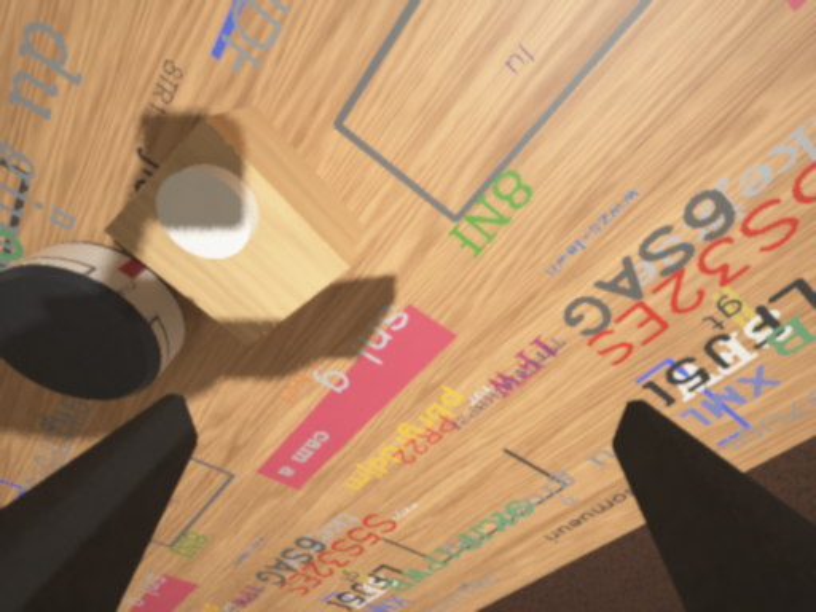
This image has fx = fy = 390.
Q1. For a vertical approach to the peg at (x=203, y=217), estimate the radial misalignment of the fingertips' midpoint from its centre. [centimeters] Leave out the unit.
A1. 7

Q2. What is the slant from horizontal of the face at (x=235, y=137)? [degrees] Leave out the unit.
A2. 89

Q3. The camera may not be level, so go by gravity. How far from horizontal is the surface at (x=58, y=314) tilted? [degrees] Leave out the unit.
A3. 0

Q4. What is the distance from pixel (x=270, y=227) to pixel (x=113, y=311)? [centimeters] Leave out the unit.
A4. 10

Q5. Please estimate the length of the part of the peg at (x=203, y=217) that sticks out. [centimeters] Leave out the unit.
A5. 1

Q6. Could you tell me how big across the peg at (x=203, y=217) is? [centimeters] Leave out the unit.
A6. 3

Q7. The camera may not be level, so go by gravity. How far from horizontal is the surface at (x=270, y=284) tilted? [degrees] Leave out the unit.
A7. 0

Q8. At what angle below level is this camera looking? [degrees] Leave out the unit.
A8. 59

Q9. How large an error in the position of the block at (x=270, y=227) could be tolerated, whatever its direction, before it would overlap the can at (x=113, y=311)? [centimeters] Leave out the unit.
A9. 4

